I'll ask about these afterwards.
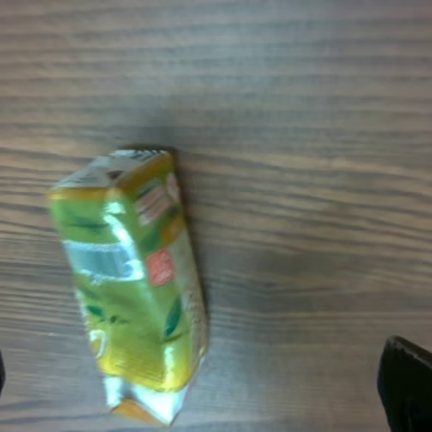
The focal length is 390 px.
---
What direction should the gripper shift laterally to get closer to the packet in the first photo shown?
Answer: left
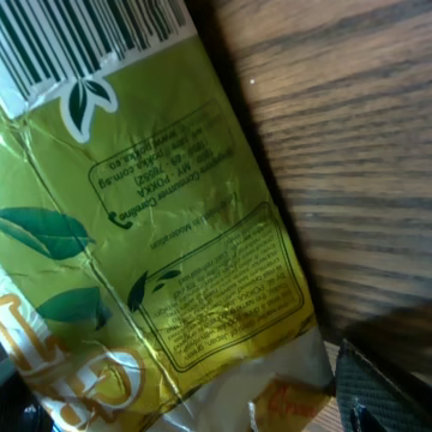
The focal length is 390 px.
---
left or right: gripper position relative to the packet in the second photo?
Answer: right
